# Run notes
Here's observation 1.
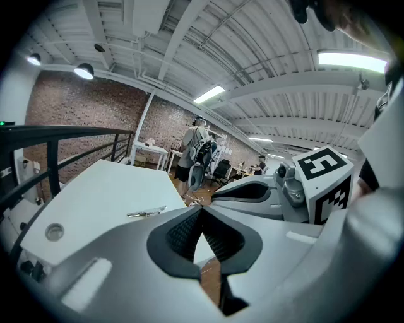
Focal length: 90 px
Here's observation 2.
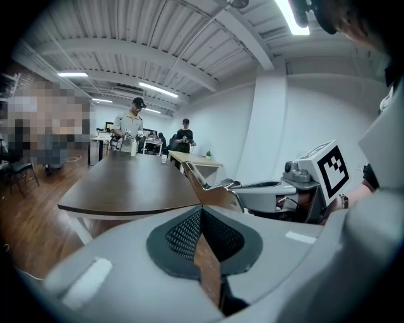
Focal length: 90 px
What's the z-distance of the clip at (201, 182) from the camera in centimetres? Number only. 16
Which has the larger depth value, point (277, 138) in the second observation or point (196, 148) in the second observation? point (196, 148) in the second observation
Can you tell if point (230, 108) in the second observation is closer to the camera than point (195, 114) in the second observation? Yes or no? yes
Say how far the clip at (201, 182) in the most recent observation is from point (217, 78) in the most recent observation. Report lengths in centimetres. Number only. 309
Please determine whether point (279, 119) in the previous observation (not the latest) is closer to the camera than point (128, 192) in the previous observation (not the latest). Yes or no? no
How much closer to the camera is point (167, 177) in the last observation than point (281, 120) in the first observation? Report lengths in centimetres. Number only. 162
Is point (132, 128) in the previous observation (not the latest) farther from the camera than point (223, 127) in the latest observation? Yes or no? yes
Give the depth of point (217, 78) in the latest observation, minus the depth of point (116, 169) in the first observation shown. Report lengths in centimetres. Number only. 161
